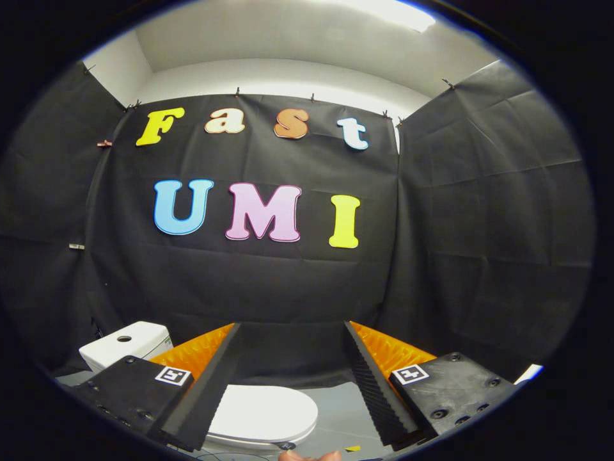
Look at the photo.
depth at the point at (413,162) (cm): 109.5
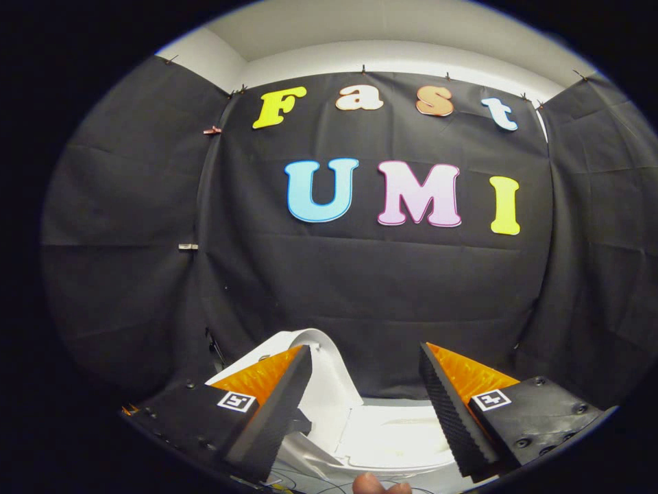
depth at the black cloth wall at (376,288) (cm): 89.6
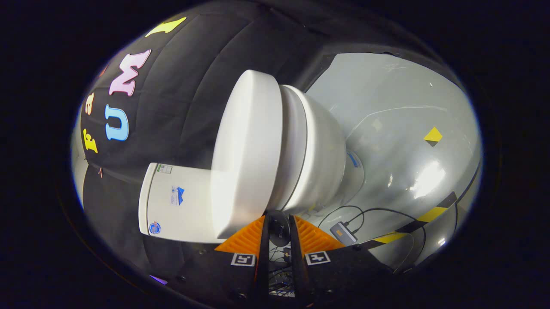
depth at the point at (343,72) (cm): 52.5
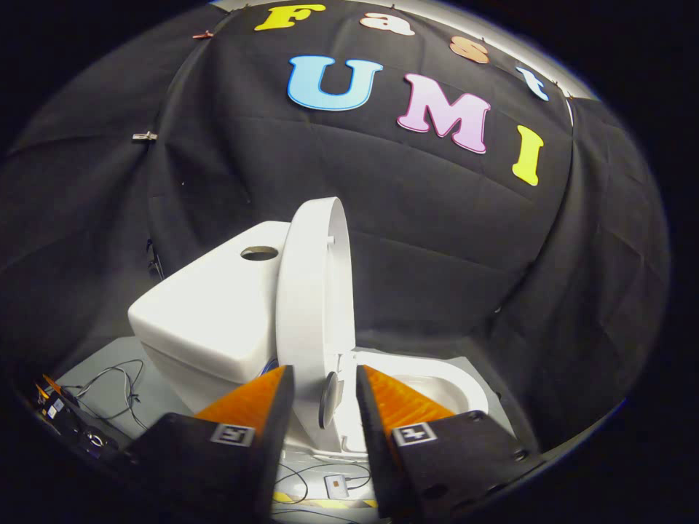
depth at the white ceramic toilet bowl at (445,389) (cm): 53.4
